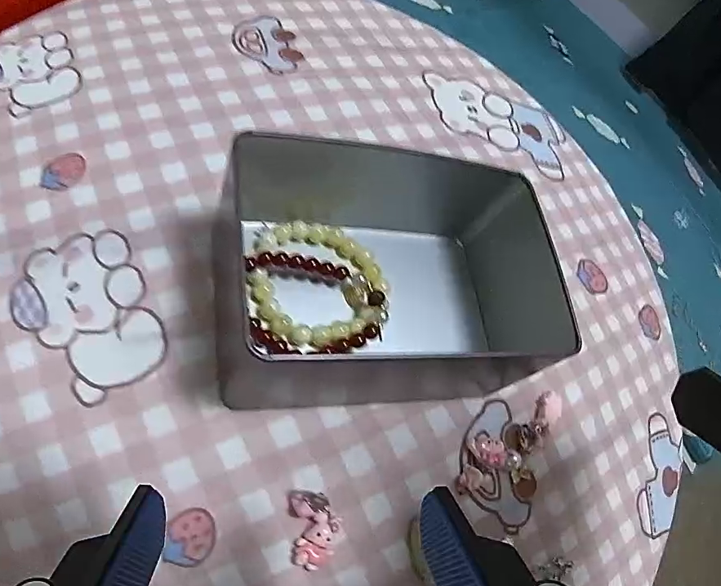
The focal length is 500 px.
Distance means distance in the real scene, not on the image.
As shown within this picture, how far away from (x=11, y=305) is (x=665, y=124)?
1627 millimetres

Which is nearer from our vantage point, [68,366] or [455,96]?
[68,366]

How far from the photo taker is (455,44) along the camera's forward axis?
0.402 meters

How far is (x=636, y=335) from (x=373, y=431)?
22.6 centimetres

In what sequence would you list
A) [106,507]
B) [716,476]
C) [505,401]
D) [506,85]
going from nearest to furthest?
[106,507] < [505,401] < [506,85] < [716,476]

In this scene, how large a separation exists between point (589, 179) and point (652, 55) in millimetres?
1220

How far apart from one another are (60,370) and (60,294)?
0.117 feet

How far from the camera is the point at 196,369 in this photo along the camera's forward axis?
0.204 meters

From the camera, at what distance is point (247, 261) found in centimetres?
21.9

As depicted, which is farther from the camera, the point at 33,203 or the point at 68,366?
the point at 33,203

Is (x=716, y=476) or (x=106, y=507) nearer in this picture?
(x=106, y=507)

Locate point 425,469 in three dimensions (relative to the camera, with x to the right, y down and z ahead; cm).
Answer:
(3.2, 8.1, 22.3)

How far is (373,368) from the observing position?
0.172 m

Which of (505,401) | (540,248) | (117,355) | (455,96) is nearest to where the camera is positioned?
(117,355)

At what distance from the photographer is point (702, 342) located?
2.726 feet

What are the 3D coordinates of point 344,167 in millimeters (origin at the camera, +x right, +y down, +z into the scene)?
(-6, -55, 216)

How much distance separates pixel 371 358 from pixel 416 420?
0.273 feet

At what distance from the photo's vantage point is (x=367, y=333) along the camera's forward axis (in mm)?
227

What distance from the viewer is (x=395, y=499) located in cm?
21.1

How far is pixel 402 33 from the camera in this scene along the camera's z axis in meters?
0.379

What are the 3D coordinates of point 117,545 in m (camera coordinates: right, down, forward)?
(-0.047, 0.049, 0.080)

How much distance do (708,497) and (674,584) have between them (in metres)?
0.230

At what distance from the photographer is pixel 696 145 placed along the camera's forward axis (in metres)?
1.249
